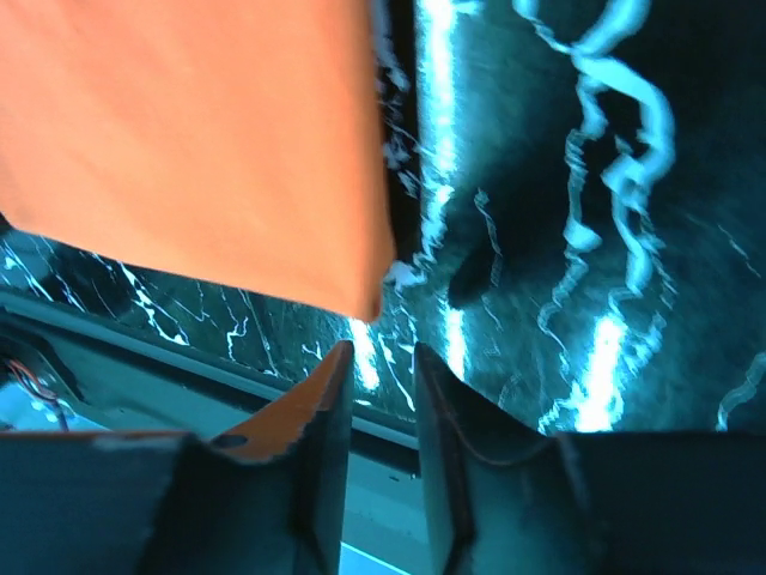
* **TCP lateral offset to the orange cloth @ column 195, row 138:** Left: 5.4cm
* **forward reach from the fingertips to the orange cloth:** 4.0cm
